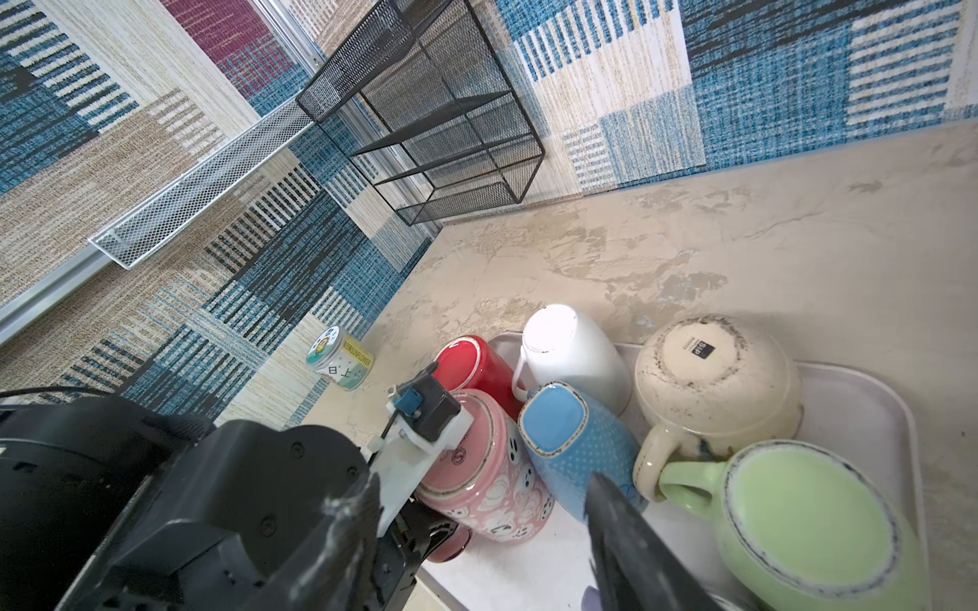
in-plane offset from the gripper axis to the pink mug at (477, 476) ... 0.6 centimeters to the left, 11.7 centimeters down.
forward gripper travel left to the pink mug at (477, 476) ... 9.8 centimeters.
